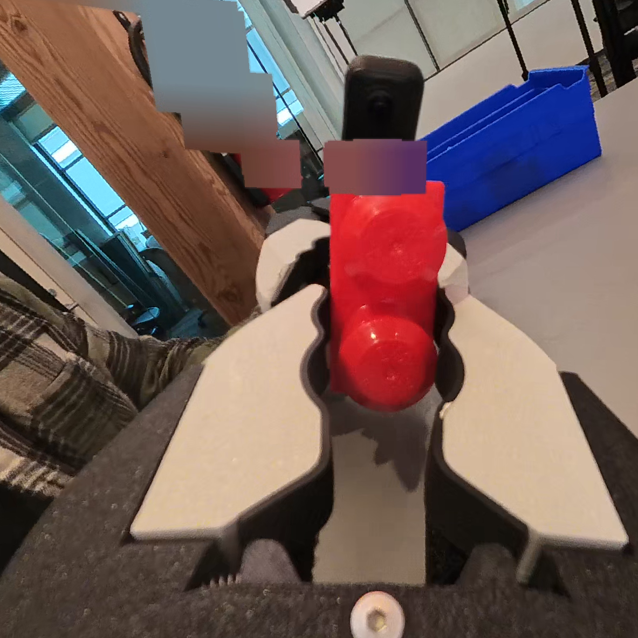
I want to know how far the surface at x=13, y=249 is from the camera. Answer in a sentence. The surface at x=13, y=249 is at a depth of 2202 millimeters.
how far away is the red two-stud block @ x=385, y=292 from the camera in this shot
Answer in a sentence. Relative to the camera, the red two-stud block @ x=385, y=292 sits at a depth of 111 millimeters.
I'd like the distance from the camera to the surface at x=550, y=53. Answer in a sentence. The depth of the surface at x=550, y=53 is 4087 millimeters.
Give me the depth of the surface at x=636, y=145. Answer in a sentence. Measured from the camera, the surface at x=636, y=145 is 452 millimeters away.
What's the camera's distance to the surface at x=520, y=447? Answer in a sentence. The z-distance from the camera to the surface at x=520, y=447 is 70 millimeters.
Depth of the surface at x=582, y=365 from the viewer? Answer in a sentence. The surface at x=582, y=365 lies at roughly 255 millimeters from the camera.
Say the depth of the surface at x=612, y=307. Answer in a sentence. The surface at x=612, y=307 sits 277 millimeters from the camera.
